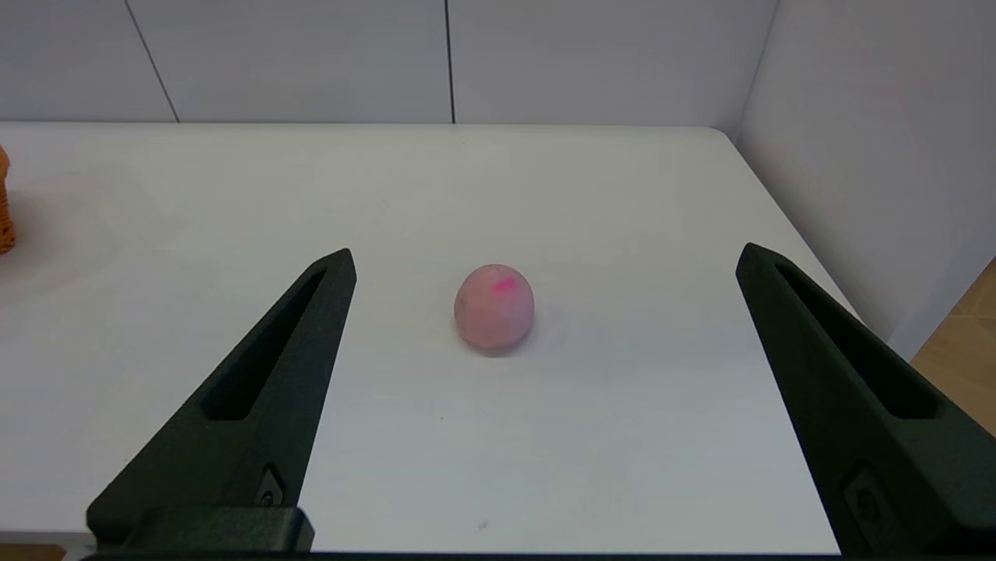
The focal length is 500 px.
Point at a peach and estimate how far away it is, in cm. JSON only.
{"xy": [494, 306], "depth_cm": 32.7}
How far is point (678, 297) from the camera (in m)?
0.41
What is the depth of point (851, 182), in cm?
44.5
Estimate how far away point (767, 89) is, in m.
0.61
